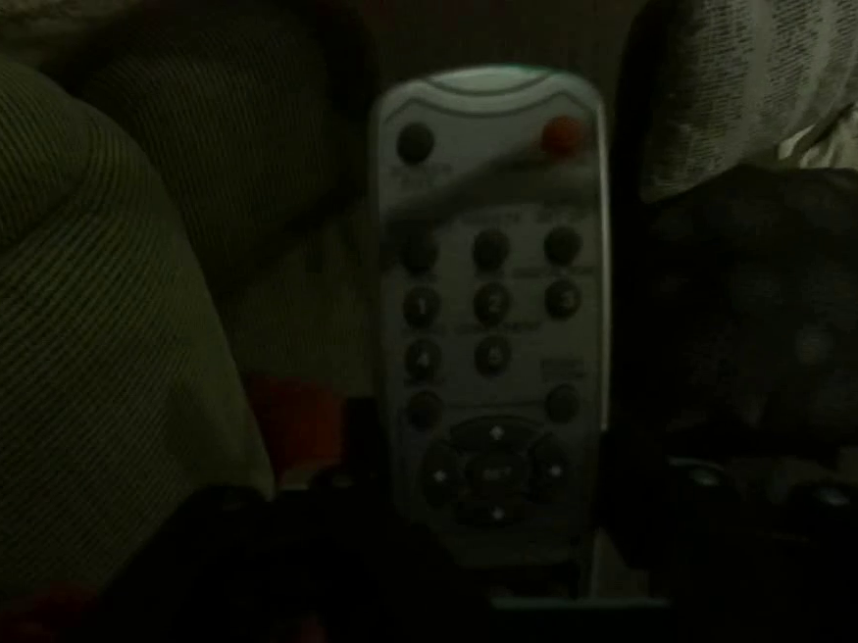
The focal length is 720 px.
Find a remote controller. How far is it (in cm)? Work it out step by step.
Pixel: (489, 184)
Endpoints: (485, 67), (502, 565)
Size in pixels = sqrt((502 - 485)^2 + (565 - 67)^2) = 498 px
Physical size: about 9.9 cm
Depth = focal length * physical size / size in pixels = 720 * 9.9 / 498 = 14.3 cm
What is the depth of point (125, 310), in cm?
38.7
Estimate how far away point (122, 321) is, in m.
0.38
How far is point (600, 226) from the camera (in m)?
0.14
